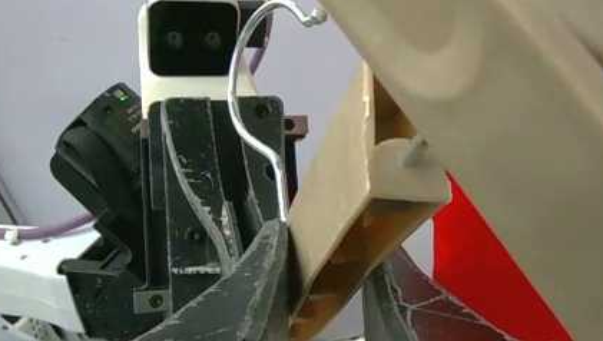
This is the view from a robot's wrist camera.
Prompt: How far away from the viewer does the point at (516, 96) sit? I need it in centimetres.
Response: The camera is separated from the point at (516, 96) by 7.8 centimetres.

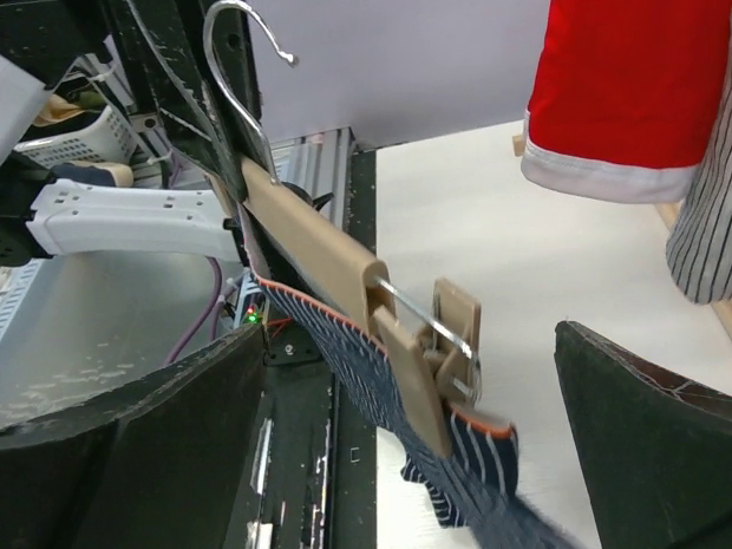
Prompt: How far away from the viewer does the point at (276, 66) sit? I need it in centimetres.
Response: The camera is separated from the point at (276, 66) by 73.4 centimetres.

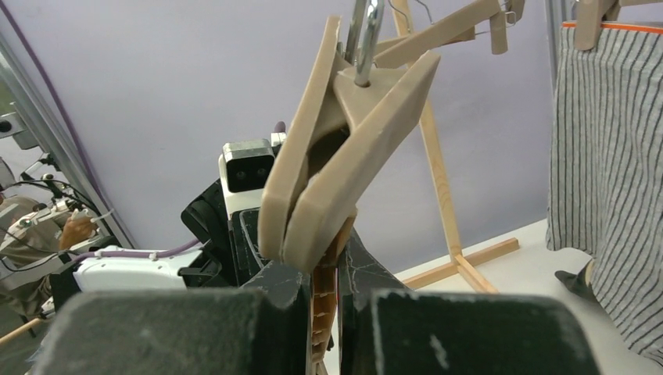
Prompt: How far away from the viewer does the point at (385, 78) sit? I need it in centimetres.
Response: The camera is separated from the point at (385, 78) by 10.4 centimetres.

